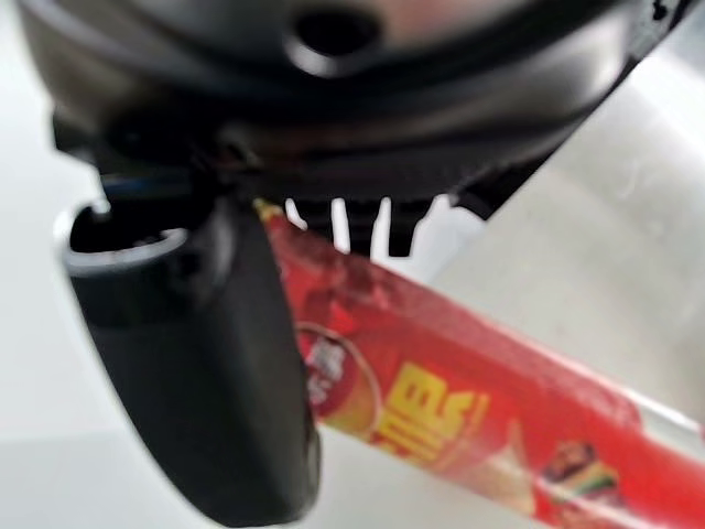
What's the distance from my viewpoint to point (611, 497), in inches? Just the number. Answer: 3.5
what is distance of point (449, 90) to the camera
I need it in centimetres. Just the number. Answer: 4.6
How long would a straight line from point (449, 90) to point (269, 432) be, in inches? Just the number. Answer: 2.6
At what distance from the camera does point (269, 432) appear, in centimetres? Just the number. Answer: 6.5
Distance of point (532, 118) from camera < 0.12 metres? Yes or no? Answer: yes
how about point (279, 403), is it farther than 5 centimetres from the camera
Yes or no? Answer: yes
